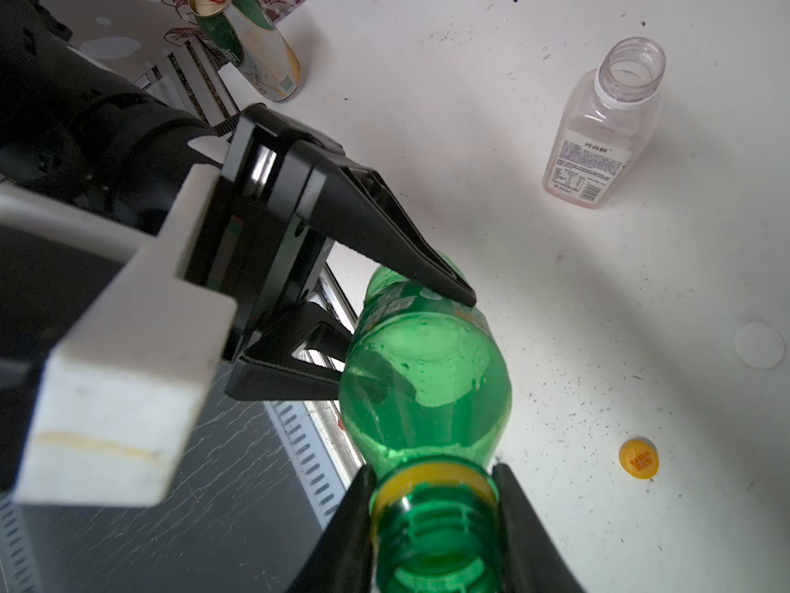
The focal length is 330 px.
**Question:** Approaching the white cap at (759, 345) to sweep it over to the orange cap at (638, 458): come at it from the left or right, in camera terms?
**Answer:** right

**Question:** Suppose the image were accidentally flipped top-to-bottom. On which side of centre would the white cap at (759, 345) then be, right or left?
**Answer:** right

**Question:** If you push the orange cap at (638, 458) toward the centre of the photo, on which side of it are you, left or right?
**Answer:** right

